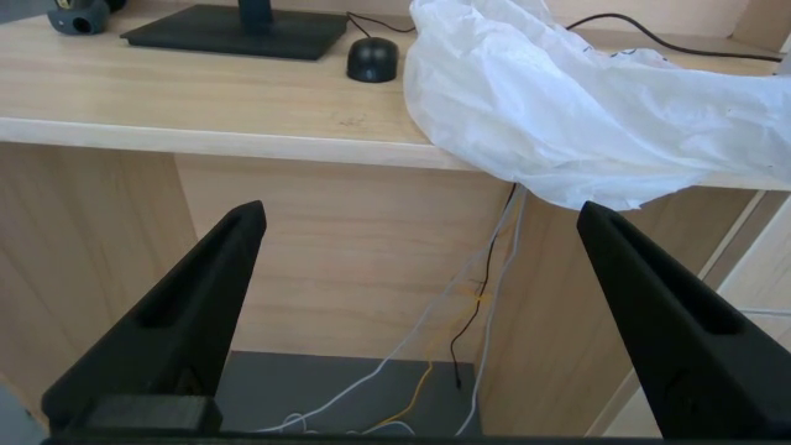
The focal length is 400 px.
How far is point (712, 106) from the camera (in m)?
0.192
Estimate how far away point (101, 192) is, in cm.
63.8
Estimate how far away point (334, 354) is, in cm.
116.5
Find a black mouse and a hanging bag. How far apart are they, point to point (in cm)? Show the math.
Black mouse: pixel (370, 56), depth ≈ 39.3 cm
Hanging bag: pixel (581, 100), depth ≈ 22.1 cm
Gap in the image plane ≈ 16.3 cm
Depth gap = 39.3 - 22.1 = 17.2 cm
Straight-line distance = sqrt(gap in the image plane^2 + depth gap^2) = sqrt(16.3^2 + 17.2^2) = 23.7 cm
